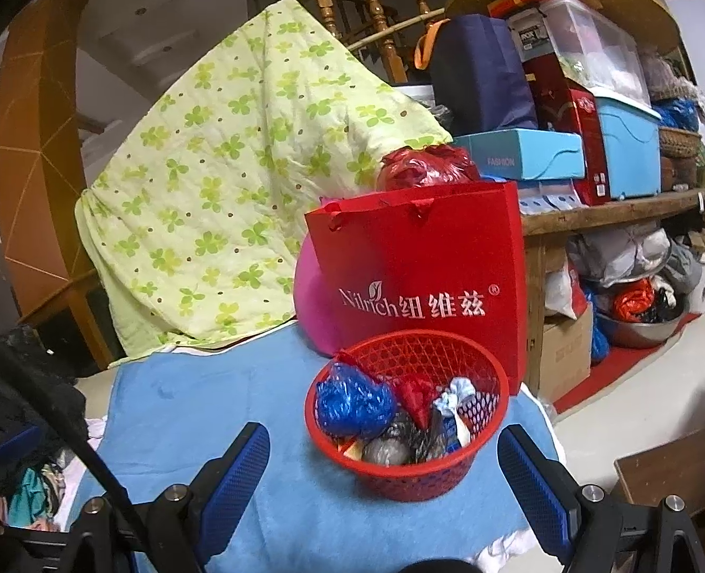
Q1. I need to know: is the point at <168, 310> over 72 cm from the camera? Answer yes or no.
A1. yes

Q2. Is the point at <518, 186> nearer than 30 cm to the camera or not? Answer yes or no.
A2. no

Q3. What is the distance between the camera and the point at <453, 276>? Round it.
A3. Roughly 42 cm.

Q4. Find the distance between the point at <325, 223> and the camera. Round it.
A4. It's about 50 cm away.

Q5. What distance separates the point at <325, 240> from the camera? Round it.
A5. Its depth is about 53 cm.

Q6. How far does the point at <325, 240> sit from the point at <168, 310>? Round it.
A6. About 83 cm apart.

